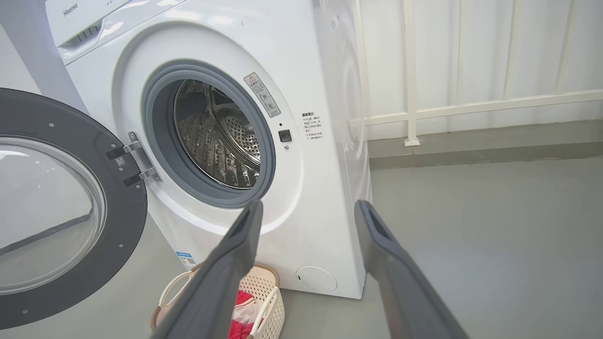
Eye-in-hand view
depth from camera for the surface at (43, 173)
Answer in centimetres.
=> Around 42 centimetres
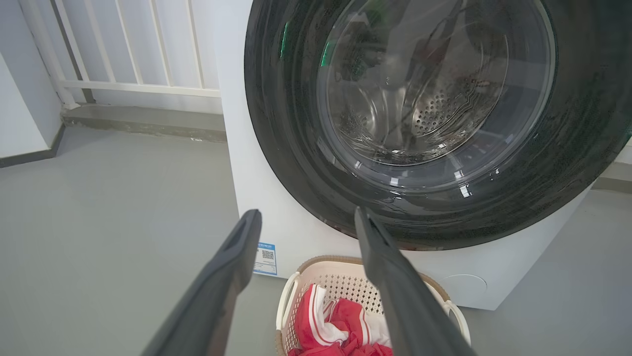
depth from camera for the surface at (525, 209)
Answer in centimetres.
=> Around 33 centimetres
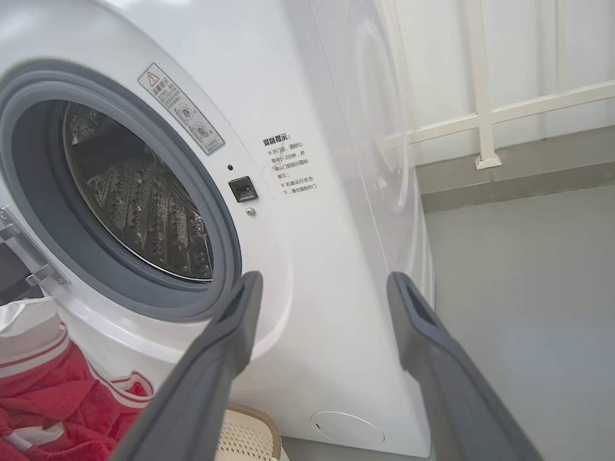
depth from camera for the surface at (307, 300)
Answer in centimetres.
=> Around 31 centimetres
